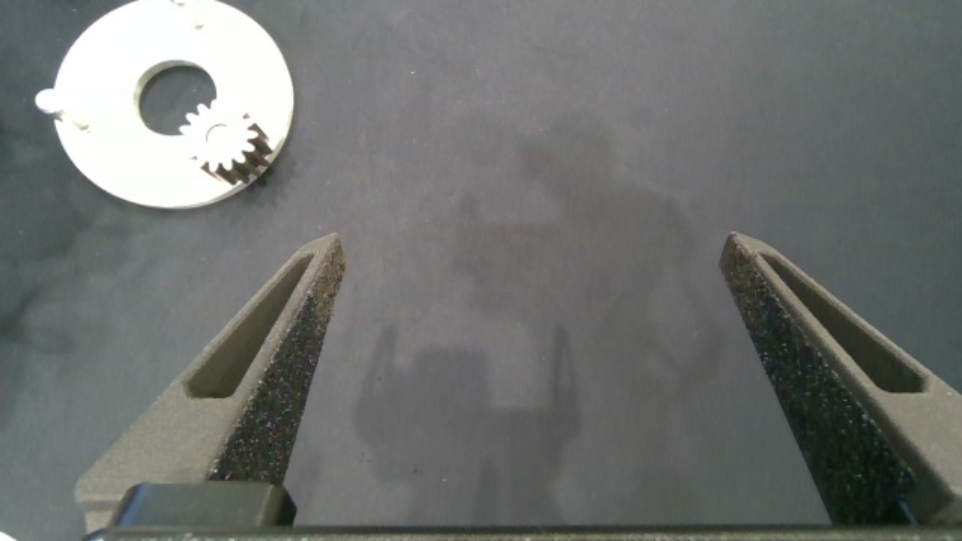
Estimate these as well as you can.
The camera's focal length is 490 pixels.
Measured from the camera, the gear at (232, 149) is 11.2 inches away.
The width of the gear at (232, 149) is 2.1 inches.
